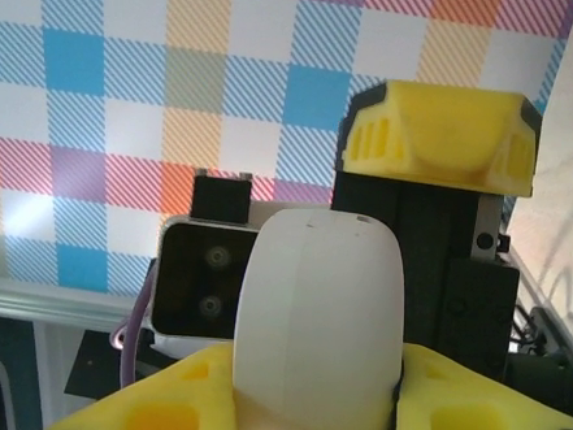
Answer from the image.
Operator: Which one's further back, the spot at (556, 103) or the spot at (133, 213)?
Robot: spot at (133, 213)
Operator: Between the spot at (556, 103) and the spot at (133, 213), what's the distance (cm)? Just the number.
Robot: 63.2
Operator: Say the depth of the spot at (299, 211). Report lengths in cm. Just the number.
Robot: 9.6
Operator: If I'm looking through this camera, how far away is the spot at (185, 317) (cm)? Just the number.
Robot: 18.3
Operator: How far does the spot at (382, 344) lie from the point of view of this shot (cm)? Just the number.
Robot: 7.8
